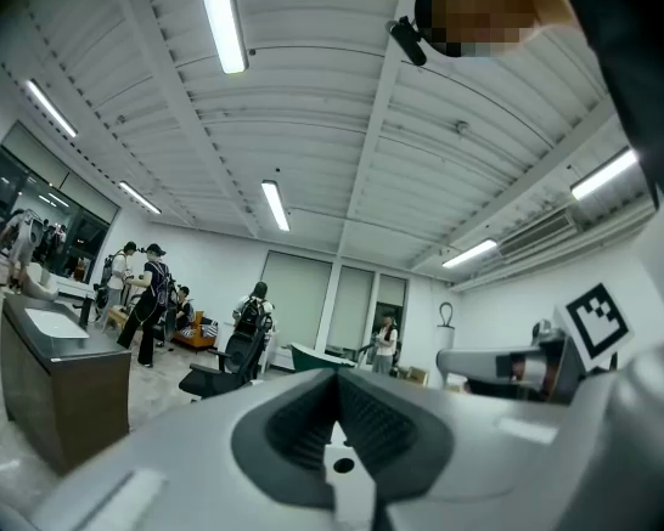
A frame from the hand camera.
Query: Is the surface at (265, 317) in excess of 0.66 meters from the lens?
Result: Yes
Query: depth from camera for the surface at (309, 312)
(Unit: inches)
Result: 149.3 inches
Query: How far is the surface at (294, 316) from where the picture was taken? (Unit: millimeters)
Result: 3739 millimeters
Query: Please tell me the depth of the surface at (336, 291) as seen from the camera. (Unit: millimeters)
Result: 3900 millimeters
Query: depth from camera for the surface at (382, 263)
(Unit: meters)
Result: 3.944 meters
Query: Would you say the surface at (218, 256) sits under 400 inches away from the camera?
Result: Yes
